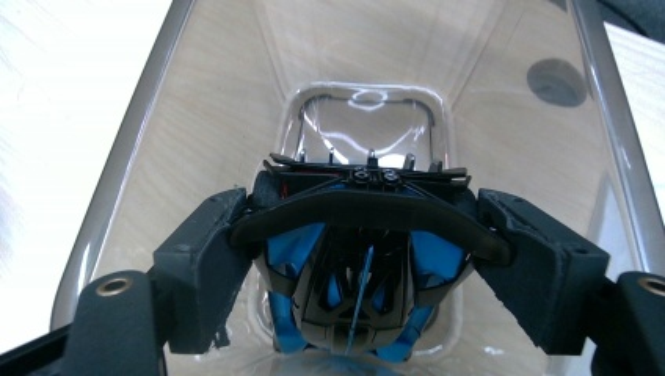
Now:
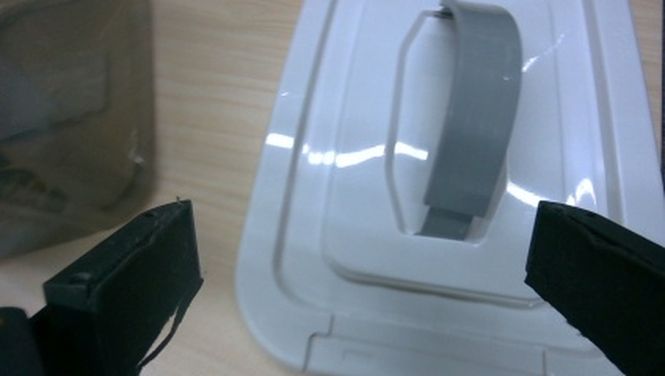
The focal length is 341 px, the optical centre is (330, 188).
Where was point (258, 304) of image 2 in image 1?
out of view
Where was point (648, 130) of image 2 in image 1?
out of view
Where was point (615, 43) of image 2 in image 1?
out of view
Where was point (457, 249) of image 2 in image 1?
out of view
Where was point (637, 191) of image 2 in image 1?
out of view
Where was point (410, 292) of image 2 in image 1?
out of view
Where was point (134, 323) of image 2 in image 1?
on the gripper
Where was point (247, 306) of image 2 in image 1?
out of view
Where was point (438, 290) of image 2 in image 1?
out of view
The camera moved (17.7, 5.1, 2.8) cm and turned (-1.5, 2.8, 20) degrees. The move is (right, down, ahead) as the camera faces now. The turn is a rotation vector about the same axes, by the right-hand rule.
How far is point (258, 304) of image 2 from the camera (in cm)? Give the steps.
Match in image 1: out of view, so can't triangulate
Estimated depth ≈ 14.1 cm
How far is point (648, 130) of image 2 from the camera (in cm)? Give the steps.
Match in image 1: out of view, so can't triangulate
Estimated depth ≈ 15.3 cm
